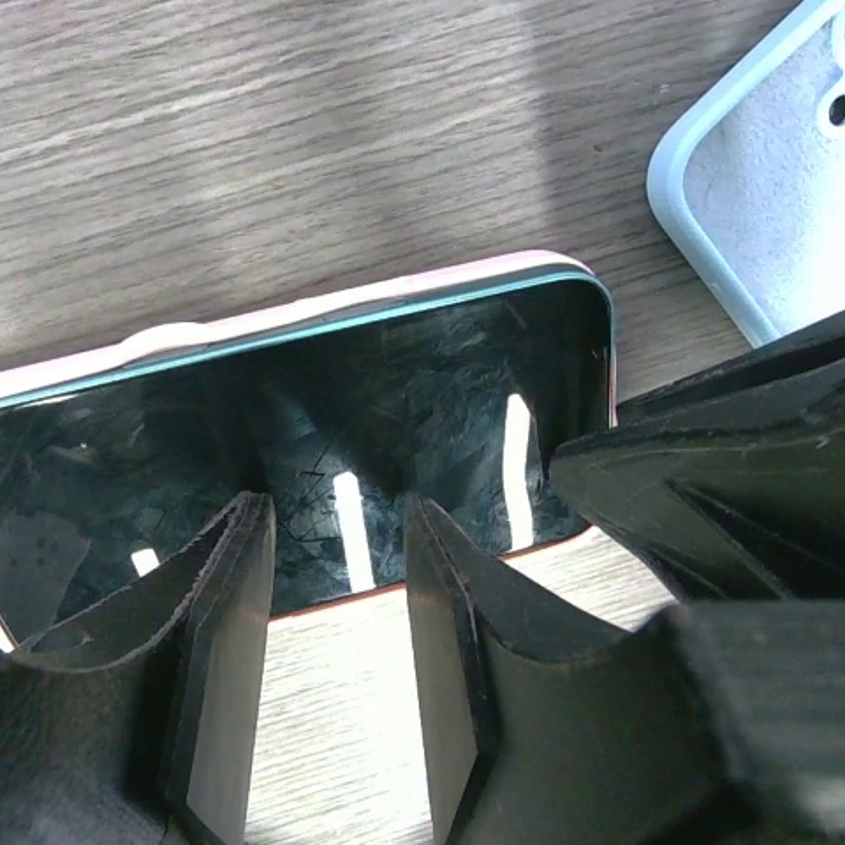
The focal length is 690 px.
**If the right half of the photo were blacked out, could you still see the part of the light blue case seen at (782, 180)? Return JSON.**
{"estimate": "no"}

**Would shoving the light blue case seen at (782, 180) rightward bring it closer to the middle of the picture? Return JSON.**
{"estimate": "no"}

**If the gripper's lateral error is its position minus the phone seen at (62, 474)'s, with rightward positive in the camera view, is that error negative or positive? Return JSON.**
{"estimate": "positive"}

